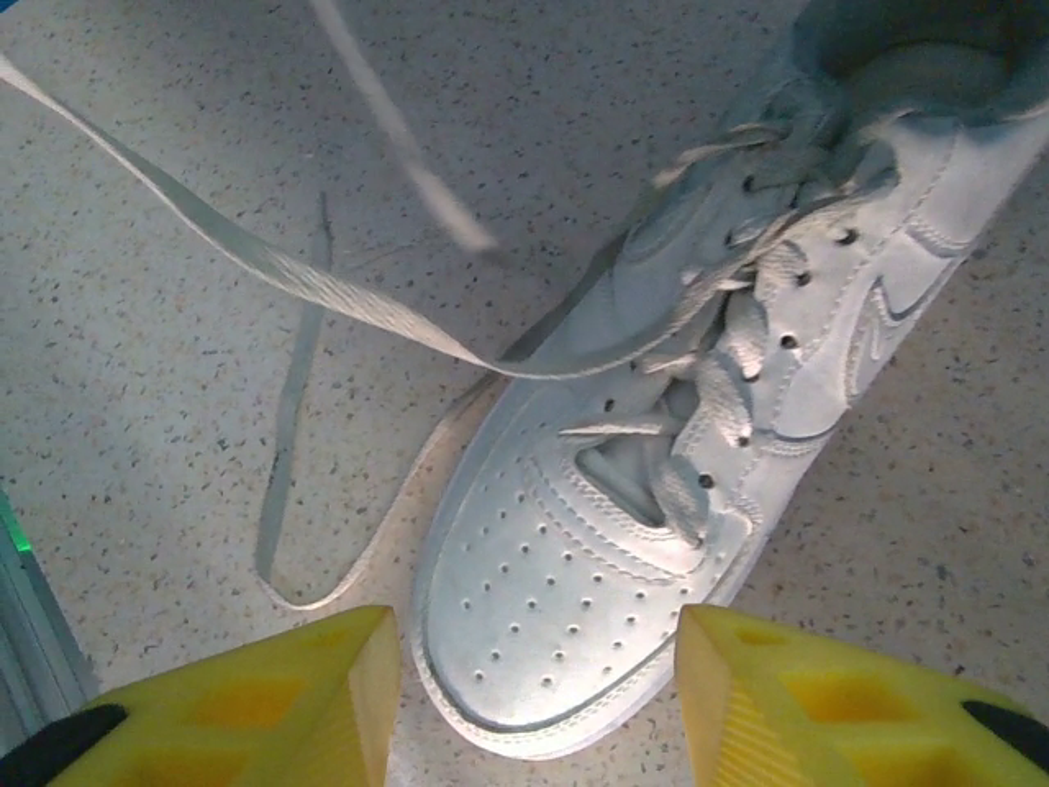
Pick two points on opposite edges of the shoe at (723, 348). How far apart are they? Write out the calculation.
Real span ≈ 7.9 cm
Endpoints: (610, 270), (835, 426)
Apparent span = √((835 - 610)² + (426 - 270)²) = 274 px
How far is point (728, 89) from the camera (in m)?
0.273
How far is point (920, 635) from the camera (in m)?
0.201
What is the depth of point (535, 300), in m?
0.258
